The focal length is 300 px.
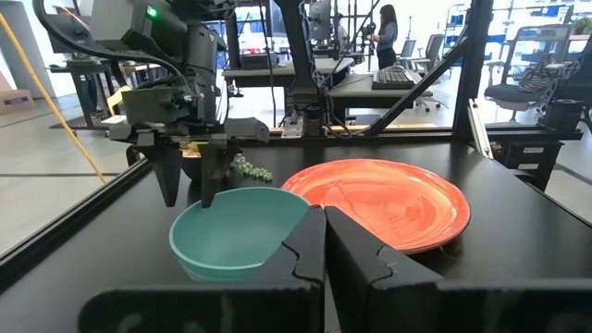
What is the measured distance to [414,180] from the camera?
50.1 centimetres

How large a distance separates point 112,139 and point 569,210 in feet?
2.041

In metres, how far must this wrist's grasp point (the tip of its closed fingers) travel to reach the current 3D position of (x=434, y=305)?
0.073

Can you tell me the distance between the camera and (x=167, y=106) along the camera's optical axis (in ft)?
0.920

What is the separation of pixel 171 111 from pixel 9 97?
7.033 metres

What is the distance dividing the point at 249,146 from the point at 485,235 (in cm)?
53.1

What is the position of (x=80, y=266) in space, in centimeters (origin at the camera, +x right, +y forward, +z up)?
(-26.9, 36.4, -12.0)

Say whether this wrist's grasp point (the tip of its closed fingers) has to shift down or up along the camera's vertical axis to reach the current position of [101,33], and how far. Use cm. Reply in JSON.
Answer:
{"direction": "up", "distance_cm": 14.4}

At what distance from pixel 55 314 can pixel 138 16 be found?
1.001 ft

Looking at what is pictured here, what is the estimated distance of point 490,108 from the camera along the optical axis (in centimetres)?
339.3

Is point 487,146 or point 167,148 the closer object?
point 167,148

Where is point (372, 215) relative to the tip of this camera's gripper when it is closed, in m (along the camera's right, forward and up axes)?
(0.096, 0.321, -0.047)

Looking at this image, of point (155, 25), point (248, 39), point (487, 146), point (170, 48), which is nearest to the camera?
point (155, 25)

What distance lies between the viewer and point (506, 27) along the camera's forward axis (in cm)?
353.2

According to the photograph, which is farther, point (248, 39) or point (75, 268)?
point (248, 39)

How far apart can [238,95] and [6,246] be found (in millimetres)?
1873

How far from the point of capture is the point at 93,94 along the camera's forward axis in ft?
14.226

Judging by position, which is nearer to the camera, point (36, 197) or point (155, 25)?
point (155, 25)

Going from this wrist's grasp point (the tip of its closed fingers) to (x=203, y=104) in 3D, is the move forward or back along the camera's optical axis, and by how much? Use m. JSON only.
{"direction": "forward", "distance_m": 0.219}

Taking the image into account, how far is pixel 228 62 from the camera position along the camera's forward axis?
1.213 meters

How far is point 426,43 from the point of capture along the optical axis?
13.481 ft

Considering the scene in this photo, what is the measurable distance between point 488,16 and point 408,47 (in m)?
3.927

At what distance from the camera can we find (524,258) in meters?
0.343

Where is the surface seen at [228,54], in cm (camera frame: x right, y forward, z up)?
(-28.0, 119.7, 46.1)

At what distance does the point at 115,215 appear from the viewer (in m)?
0.472

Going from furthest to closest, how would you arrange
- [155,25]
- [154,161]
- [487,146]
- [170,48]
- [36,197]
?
[36,197] → [487,146] → [154,161] → [170,48] → [155,25]

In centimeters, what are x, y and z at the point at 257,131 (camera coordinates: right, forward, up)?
(-4.3, 31.2, 3.9)
